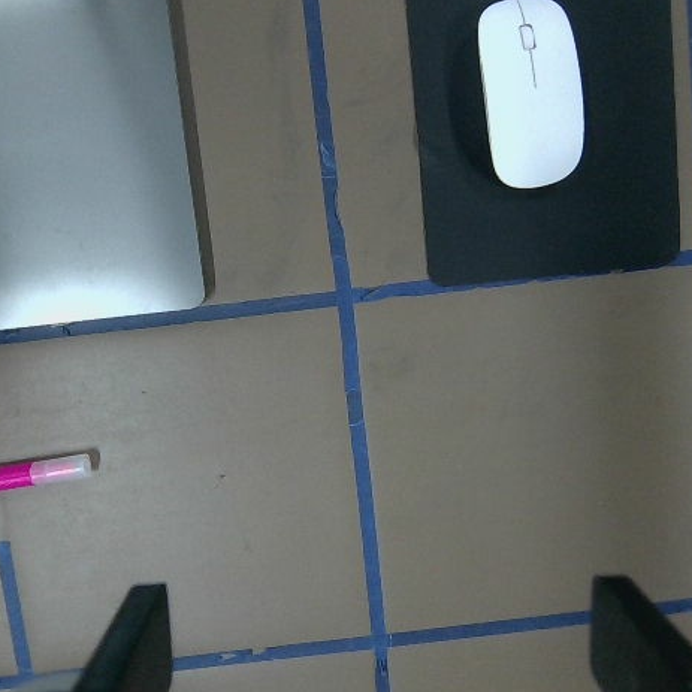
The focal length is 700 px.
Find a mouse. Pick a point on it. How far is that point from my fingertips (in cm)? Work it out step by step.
Where the fingertips would meet: pixel (375, 595), depth ≈ 16.0 cm
Mouse: pixel (525, 35), depth ≈ 41.0 cm
Ahead = object depth - fingertip depth = 41.0 - 16.0 = 25.0 cm
Right of the fingertips ≈ 10.7 cm
Down from the fingertips ≈ -24.1 cm
Straight-line distance = sqrt(ahead^2 + right^2 + down^2) = sqrt(25.0^2 + 10.7^2 + (-24.1)^2) = 36.3 cm
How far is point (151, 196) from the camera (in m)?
0.430
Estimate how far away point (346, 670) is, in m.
0.483
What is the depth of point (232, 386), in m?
0.455
